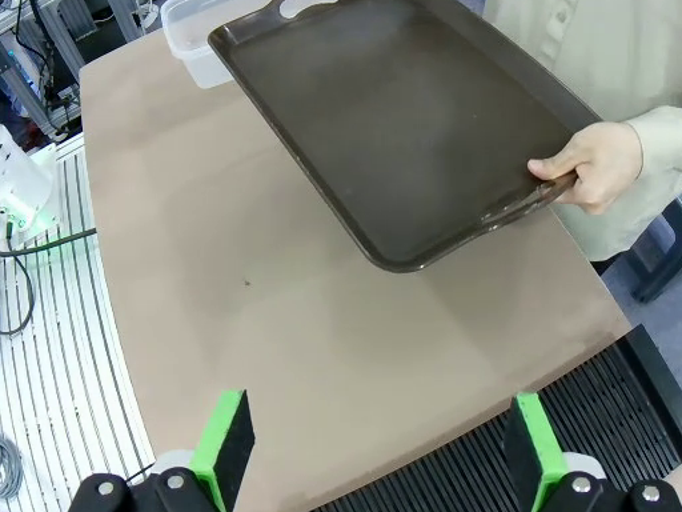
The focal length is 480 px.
Q1. what is distance between the surface at (502, 307) and the surface at (586, 420)
Round it.
A1. 17 cm

Q2. The surface at (502, 307) closer than the surface at (434, 504)?
A2. No

Q3. Depth estimate for the surface at (29, 143), please. Round it.
A3. 188 cm

